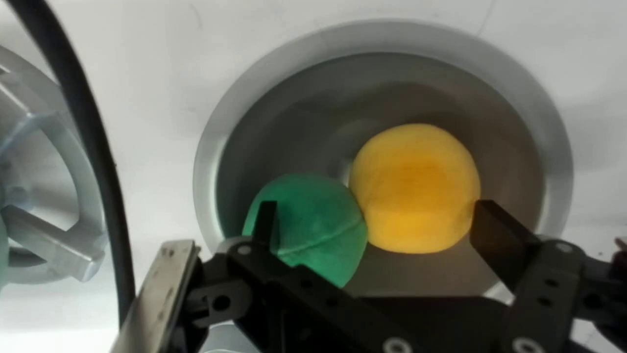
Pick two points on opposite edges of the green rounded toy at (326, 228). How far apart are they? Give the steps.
Actual size ~ 5.3 cm
Edges: (255, 198), (365, 245)
Size in pixels = sqrt((365 - 255)**2 + (245 - 198)**2) = 120 px
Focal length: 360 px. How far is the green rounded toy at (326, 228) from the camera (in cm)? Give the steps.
Distance from the camera = focal length * actual size / size in pixels = 360 * 5.3 / 120 = 15.9 cm
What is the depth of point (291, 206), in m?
0.149
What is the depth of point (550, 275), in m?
0.094
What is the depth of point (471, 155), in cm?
15.3
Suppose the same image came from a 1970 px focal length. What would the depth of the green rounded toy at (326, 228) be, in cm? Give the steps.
Distance from the camera = focal length * actual size / size in pixels = 1970 * 5.3 / 120 = 87.0 cm
